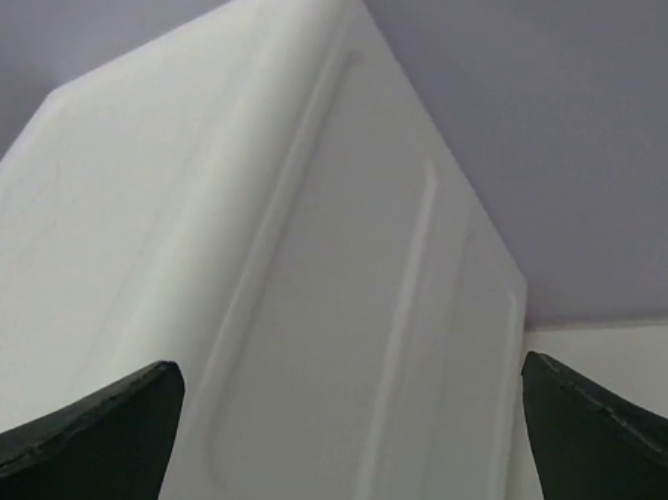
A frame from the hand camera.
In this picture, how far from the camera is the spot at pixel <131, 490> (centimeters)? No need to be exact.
It's 12 centimeters away.
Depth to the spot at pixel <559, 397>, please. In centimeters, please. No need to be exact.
I'd say 11 centimeters.
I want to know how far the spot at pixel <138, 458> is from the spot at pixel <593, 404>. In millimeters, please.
Straight line: 90 millimeters.
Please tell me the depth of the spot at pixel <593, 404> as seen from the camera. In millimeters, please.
That's 99 millimeters.
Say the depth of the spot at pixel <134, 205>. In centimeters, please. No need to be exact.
Roughly 34 centimeters.
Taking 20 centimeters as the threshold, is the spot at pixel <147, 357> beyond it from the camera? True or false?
true
